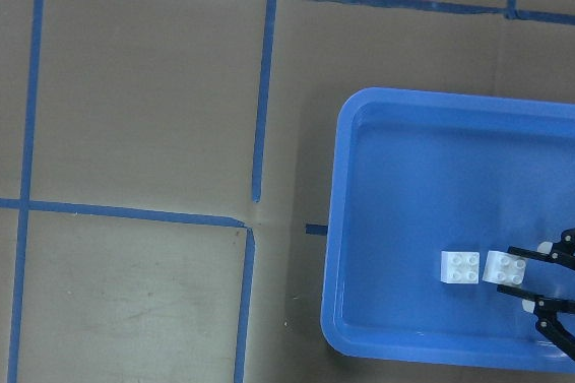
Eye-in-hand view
Operator: As seen in the frame, should the block at (459, 266) be carried up or down to reach the tray at (442, 172)?
Robot: Up
Operator: width of the block at (459, 266) less than 7.7 centimetres? (Y/N)
Robot: Y
